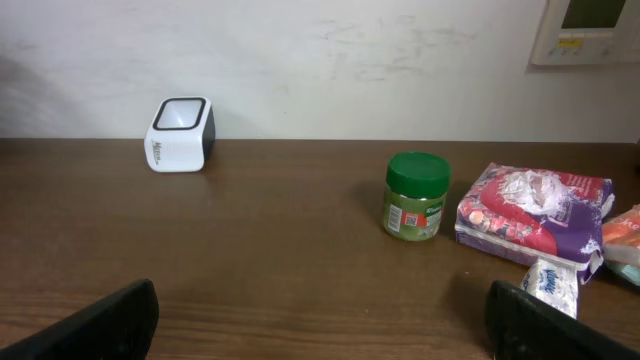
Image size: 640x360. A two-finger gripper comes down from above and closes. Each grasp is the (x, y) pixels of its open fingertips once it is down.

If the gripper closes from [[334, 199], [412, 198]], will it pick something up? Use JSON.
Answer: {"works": false, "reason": "finger_hits_object"}

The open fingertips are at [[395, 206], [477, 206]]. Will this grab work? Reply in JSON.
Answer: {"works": false, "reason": "slips"}

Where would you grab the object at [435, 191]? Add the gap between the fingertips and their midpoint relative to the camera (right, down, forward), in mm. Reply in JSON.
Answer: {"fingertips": [[376, 183], [456, 195]], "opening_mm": 87, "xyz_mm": [109, 12, 359]}

